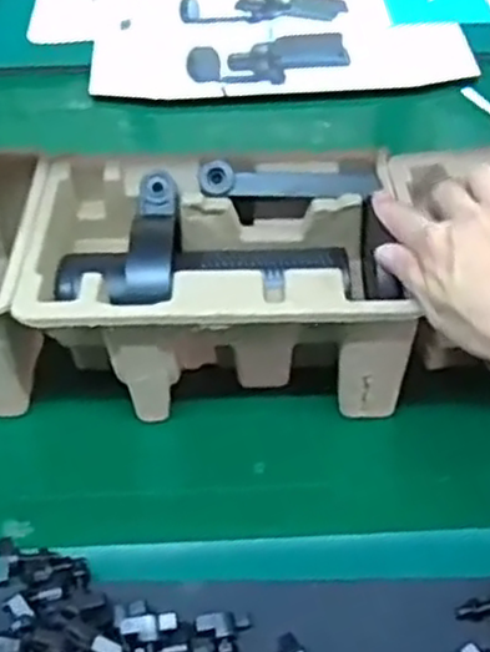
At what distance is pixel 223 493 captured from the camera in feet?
1.83

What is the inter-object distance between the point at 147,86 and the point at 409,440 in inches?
16.10

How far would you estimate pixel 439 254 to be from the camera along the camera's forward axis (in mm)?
422

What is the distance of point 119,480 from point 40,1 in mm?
557

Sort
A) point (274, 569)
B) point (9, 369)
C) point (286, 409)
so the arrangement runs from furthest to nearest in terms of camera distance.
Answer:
1. point (286, 409)
2. point (9, 369)
3. point (274, 569)

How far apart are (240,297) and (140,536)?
0.17m

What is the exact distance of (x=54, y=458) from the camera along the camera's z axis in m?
0.57

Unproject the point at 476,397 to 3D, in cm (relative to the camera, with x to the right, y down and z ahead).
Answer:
(14.8, 4.5, 56.1)

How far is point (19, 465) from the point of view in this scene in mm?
571

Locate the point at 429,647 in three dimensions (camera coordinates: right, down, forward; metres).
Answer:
(0.089, 0.153, 0.436)

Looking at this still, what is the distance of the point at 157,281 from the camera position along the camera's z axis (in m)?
0.49

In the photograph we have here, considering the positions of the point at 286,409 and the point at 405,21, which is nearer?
the point at 286,409

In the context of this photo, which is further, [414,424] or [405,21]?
[405,21]

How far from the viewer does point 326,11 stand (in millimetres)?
870

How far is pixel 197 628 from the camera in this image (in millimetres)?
433

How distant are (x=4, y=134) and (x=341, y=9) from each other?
1.226 ft

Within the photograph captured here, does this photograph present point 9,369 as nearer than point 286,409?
Yes

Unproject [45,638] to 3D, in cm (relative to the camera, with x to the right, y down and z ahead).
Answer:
(-9.1, 14.2, 41.9)

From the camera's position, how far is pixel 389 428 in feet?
1.86

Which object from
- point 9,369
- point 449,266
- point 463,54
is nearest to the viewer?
point 449,266

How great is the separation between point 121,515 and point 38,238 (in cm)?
17.2

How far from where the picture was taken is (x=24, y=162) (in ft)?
1.84

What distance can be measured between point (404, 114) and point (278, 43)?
0.15m
